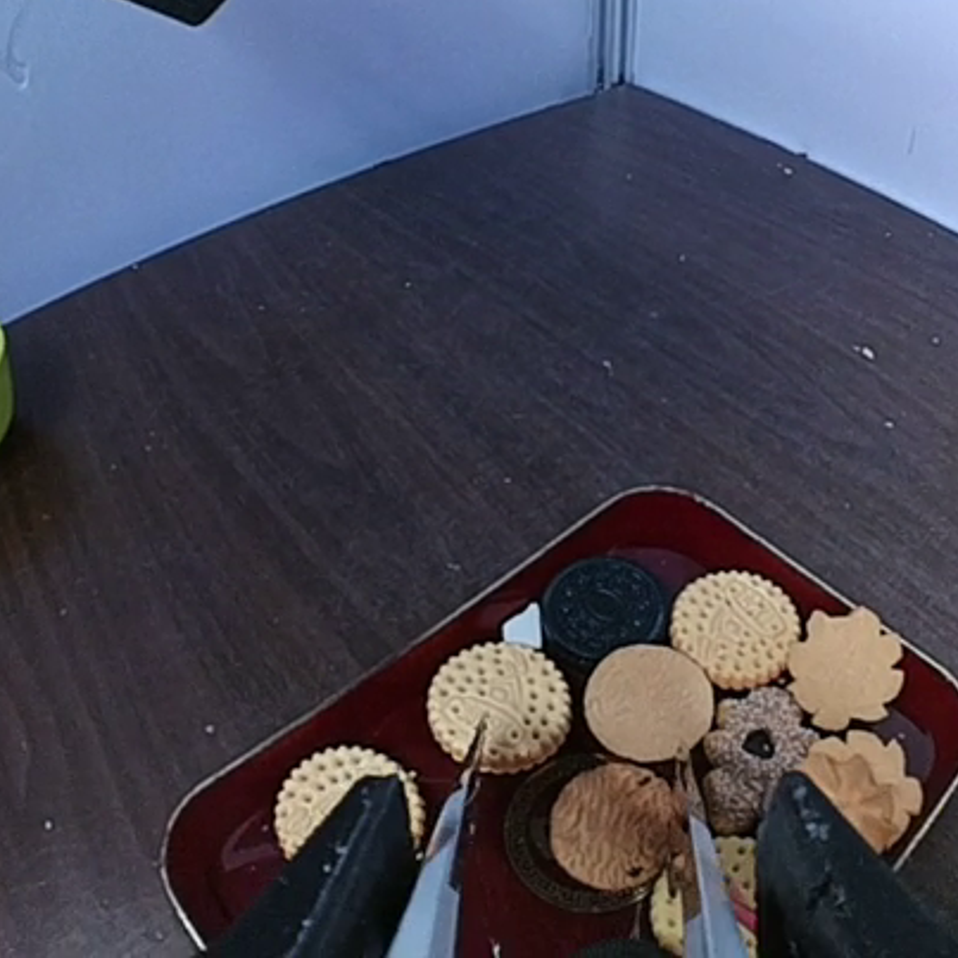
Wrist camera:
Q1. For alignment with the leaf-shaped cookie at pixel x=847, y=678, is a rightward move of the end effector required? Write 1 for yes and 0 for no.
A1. 1

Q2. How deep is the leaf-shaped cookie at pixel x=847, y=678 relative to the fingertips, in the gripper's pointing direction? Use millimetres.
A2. approx. 129 millimetres

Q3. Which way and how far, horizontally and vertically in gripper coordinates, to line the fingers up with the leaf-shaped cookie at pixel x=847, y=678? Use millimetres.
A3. right: 93 millimetres, down: 108 millimetres

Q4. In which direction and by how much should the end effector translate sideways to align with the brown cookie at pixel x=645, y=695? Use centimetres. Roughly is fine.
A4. right: 2 centimetres

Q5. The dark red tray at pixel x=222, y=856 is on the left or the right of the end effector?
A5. left

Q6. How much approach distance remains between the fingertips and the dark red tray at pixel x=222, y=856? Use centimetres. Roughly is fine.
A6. approx. 7 centimetres

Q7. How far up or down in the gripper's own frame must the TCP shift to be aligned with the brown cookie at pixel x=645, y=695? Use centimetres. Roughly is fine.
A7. down: 11 centimetres

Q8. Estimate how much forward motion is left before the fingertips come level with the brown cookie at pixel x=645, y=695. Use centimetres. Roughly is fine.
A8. approx. 13 centimetres

